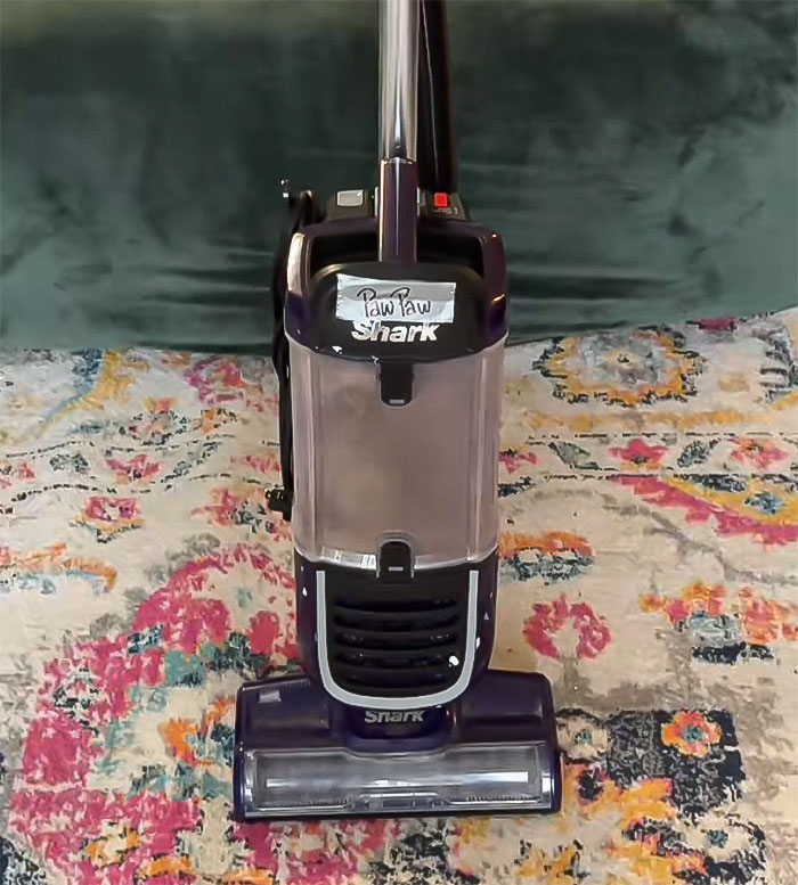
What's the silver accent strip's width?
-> 0.4 ft.
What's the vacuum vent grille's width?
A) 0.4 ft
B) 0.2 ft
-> A)
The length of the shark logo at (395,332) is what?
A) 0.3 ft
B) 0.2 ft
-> B)
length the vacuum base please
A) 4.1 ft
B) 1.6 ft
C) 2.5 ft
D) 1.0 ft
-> D)
